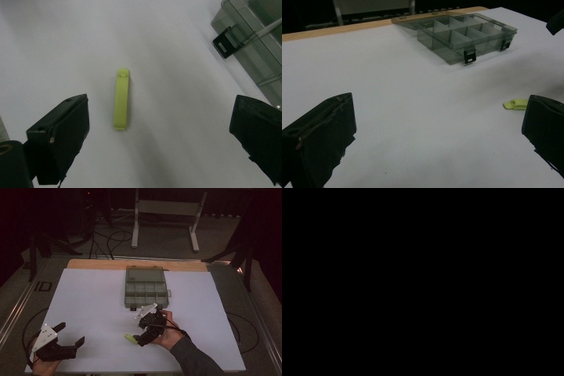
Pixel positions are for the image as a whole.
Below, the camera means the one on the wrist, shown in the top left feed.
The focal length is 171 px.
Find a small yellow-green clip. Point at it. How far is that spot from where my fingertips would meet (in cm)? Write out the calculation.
Where the fingertips would meet: pixel (155, 103), depth ~ 11.2 cm
Small yellow-green clip: pixel (121, 98), depth ~ 17.6 cm
Ahead = object depth - fingertip depth = 17.6 - 11.2 = 6.4 cm
Right of the fingertips ~ -3.0 cm
Down from the fingertips ~ -0.2 cm
Straight-line distance = sqrt(ahead**2 + right**2 + down**2) = sqrt(6.4**2 + (-3.0)**2 + (-0.2)**2) = 7.1 cm
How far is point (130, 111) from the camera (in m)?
0.184
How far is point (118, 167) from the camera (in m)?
0.170
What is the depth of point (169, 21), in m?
0.214
